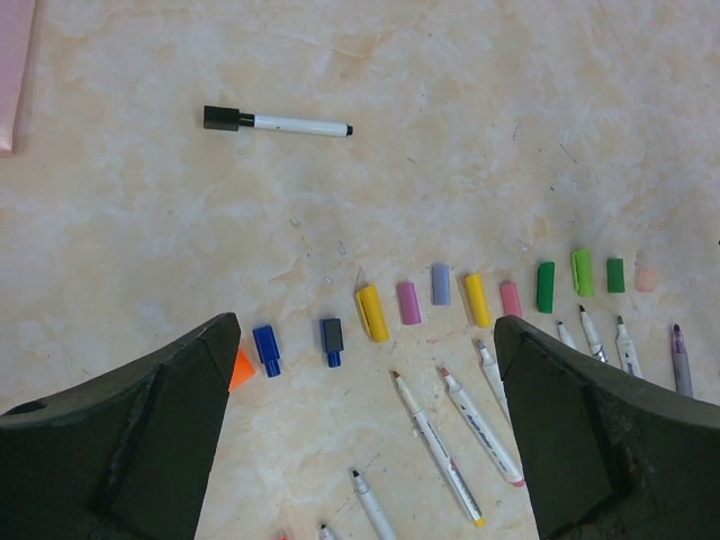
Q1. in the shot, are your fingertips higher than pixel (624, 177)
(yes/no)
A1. no

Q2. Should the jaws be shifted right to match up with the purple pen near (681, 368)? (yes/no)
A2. yes

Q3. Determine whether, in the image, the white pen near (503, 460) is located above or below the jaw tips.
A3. below

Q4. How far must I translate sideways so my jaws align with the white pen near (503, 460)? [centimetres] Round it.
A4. 10 centimeters right

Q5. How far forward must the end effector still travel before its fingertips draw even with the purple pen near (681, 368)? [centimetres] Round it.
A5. 11 centimeters

